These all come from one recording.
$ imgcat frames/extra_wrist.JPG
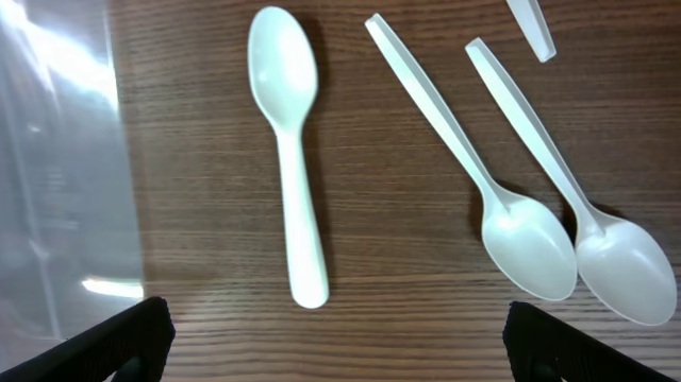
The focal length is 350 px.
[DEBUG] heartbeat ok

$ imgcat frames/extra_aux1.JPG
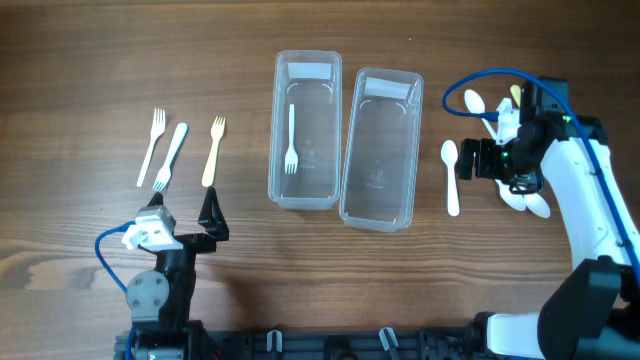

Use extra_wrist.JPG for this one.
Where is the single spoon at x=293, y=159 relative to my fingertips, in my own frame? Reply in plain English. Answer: Looks like 0.9 in to the left, 0.5 in up and 3.7 in forward.
